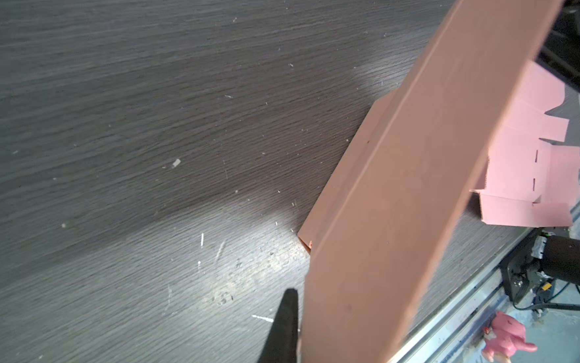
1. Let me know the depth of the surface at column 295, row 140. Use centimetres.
19.7 cm
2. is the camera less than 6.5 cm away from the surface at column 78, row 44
No
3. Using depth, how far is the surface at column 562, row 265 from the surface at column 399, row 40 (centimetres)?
39.5 cm
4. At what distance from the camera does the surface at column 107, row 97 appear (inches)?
6.0 in
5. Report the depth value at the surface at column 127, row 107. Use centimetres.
15.5 cm
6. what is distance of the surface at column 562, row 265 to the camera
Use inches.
12.0 in
